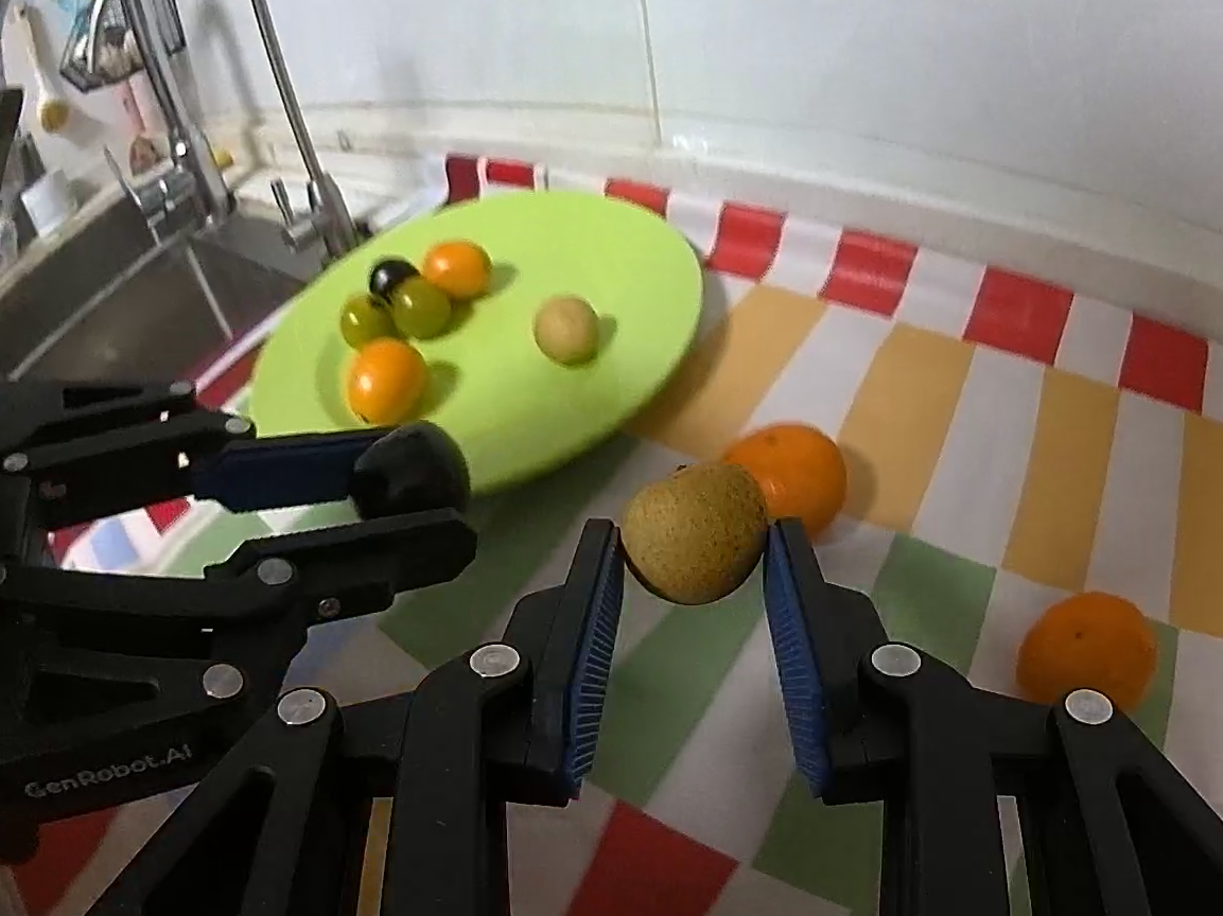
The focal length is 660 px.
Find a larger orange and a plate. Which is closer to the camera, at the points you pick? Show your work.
Larger orange: at (798, 467), depth: about 18.8 cm
Plate: at (514, 409), depth: about 25.2 cm
Depths: 18.8 < 25.2
Closer to the camera: larger orange
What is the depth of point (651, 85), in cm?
32.6
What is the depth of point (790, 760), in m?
0.150
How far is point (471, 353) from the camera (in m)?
0.284
